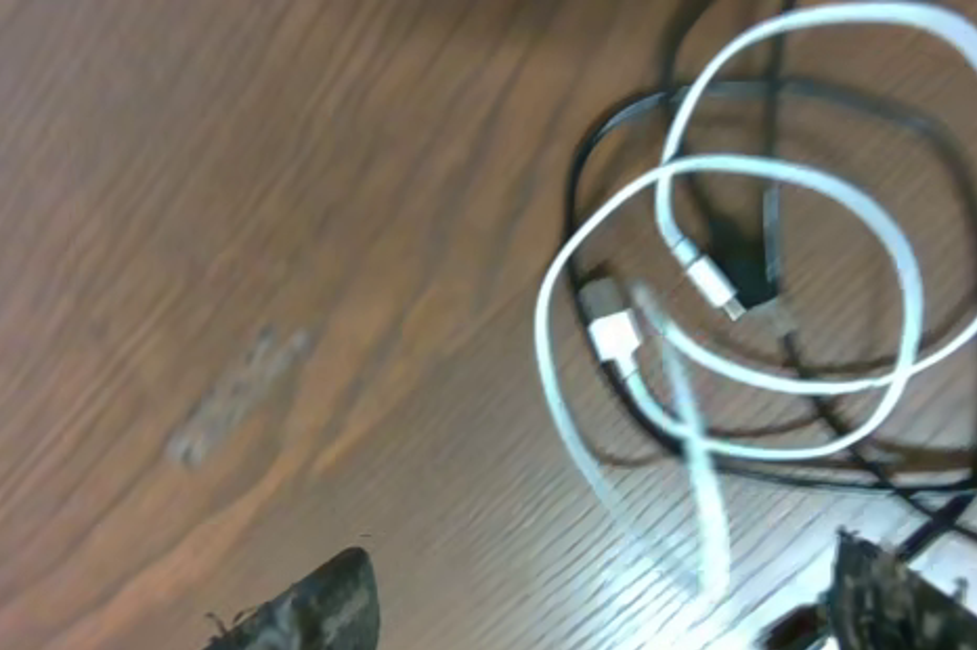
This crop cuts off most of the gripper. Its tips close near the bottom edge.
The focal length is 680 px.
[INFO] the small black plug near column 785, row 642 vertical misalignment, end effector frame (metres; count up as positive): -0.128
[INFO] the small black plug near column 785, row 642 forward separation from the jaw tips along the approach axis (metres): 0.120
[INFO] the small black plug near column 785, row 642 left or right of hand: right
